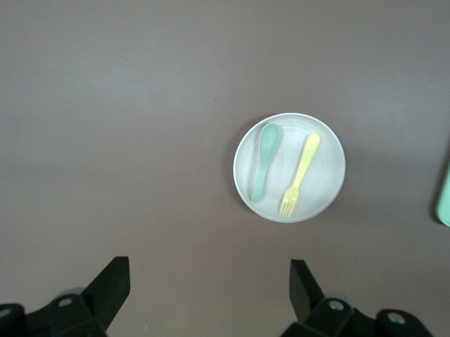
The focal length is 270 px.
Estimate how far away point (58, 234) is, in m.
0.547
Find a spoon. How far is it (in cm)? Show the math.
Location: (264, 159)
Opposite edges: (257, 201), (273, 123)
Size in the image = √((273 − 257)² + (201 − 123)²) = 80 px
Physical size ≈ 14.7 cm
Depth = focal length × physical size / size in the image = 270 × 14.7 / 80 = 49.6 cm
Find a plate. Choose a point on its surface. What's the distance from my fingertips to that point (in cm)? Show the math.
Where the fingertips would meet: pixel (210, 274), depth ≈ 16.4 cm
Plate: pixel (290, 167), depth ≈ 50.8 cm
Forward = object depth − fingertip depth = 50.8 − 16.4 = 34.4 cm
Right of the fingertips ≈ 12.7 cm
Down from the fingertips ≈ -7.0 cm
Straight-line distance = √(forward² + right² + down²) = √(34.4² + 12.7² + (-7.0)²) = 37.3 cm
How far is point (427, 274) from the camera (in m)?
0.541
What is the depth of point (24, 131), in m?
0.508
